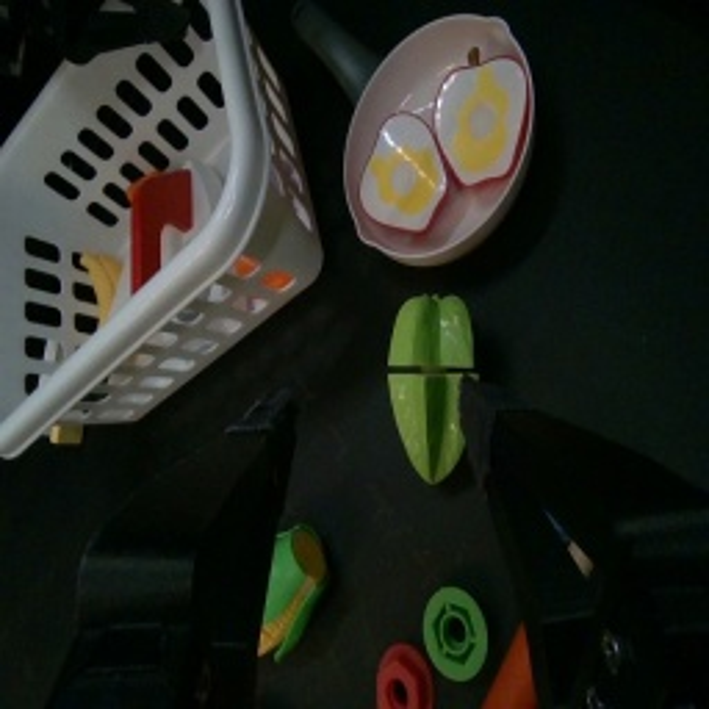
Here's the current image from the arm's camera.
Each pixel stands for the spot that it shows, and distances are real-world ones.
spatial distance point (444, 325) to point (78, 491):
42.0cm.
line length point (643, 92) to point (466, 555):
22.2cm.
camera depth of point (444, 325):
24.0cm.
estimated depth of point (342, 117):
35.7cm.
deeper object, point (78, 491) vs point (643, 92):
Point (78, 491).
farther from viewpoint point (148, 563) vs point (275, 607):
Point (275, 607).
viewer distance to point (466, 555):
24.9cm.
